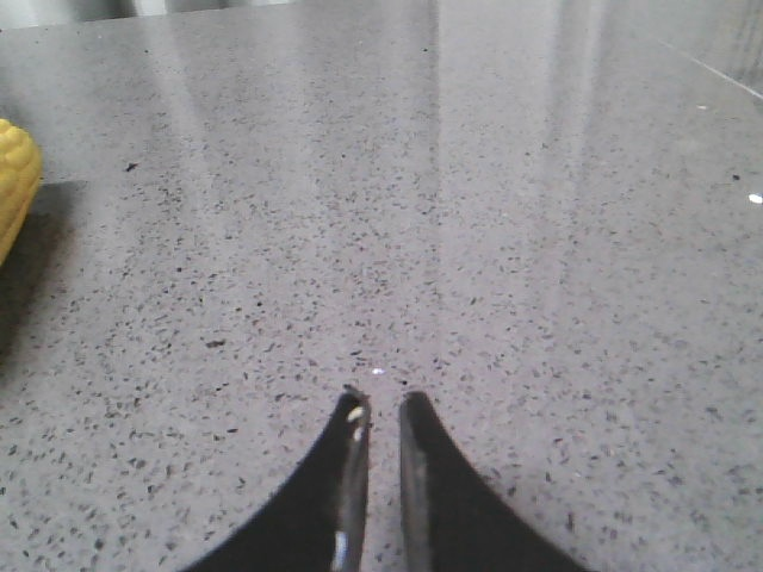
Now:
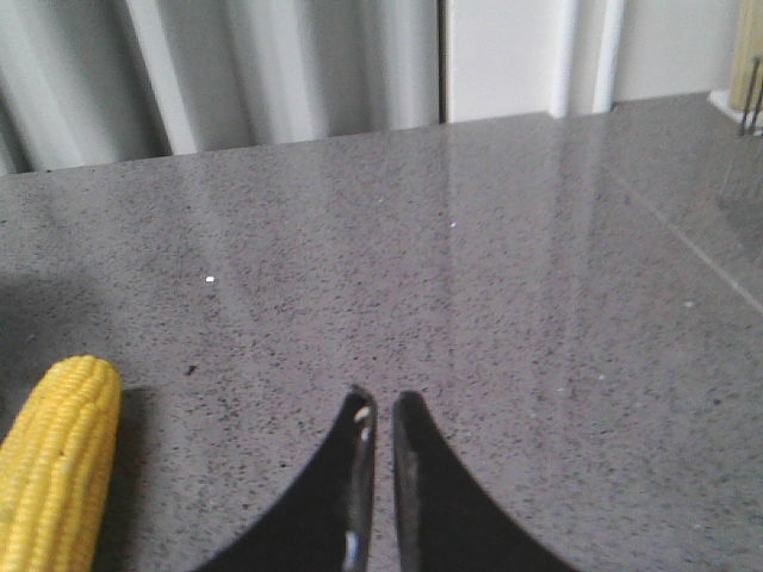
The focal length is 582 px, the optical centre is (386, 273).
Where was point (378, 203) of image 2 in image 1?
[357, 44]
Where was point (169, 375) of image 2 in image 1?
[105, 172]
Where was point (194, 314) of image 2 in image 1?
[141, 126]
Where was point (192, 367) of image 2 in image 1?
[132, 165]
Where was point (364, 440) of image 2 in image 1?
on the gripper
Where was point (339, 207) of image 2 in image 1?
[313, 48]
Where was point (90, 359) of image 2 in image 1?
[1, 122]
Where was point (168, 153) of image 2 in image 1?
[132, 15]
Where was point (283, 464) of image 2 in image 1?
[228, 236]
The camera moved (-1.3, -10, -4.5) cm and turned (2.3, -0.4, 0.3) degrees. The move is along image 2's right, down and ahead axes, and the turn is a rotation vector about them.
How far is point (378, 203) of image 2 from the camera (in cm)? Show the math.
In image 1: (357, 44)
Lens distortion: small
Corrected for the turn = (357, 44) rotated by (-2.3, 0.4, -0.3) degrees = (360, 71)
Parallax in y = 71 − 203 = -132 px
Pixels from centre = 71 − 273 = -202 px
Depth = (focal length × move down − pixels from centre × move ahead) / parallax = (582 × (-10) − (-202) × (-4.5)) / (-132) = (-5820 − 909) / (-132) = -6729 / (-132) = 51.0 cm
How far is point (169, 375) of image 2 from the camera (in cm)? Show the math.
In image 1: (105, 172)
Lens distortion: small
Corrected for the turn = (105, 172) rotated by (-2.3, 0.4, -0.3) degrees = (111, 198)
Parallax in y = 198 − 375 = -177 px
Pixels from centre = 198 − 273 = -75 px
Depth = (focal length × move down − pixels from centre × move ahead) / parallax = (582 × (-10) − (-75) × (-4.5)) / (-177) = (-5820 − 337.5) / (-177) = -6157.5 / (-177) = 34.8 cm
